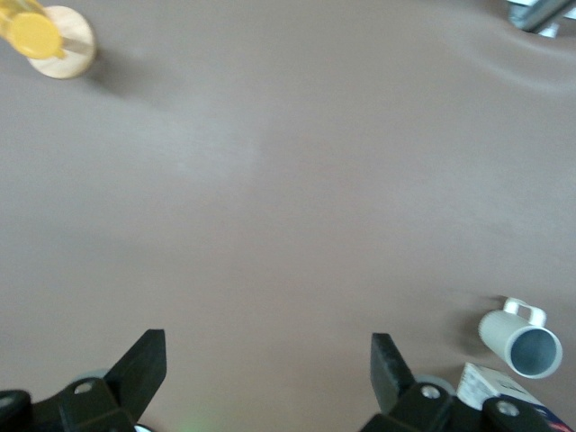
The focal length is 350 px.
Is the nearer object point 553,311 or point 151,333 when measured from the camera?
point 151,333

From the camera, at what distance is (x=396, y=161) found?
2.099ft

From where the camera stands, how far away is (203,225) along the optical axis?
664mm

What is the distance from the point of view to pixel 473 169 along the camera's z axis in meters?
0.633

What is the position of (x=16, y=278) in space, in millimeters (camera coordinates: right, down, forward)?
(-547, 117, 689)

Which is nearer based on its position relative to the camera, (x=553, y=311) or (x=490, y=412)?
(x=490, y=412)

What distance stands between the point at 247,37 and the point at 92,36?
29.4 cm

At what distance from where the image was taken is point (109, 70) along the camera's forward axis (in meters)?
0.659

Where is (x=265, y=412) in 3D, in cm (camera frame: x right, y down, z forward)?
(-4.9, 37.6, 67.6)

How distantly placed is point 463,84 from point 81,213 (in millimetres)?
760

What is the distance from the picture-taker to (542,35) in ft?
2.019

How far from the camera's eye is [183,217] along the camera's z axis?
665 mm

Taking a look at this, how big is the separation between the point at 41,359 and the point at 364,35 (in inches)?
34.92

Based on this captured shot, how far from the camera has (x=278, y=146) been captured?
0.649 m

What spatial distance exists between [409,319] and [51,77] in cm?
82.2

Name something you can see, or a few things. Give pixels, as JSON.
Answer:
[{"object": "cup", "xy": [522, 337]}]

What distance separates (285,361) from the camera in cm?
66.9

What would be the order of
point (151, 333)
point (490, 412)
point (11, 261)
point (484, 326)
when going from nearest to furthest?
point (490, 412)
point (151, 333)
point (484, 326)
point (11, 261)
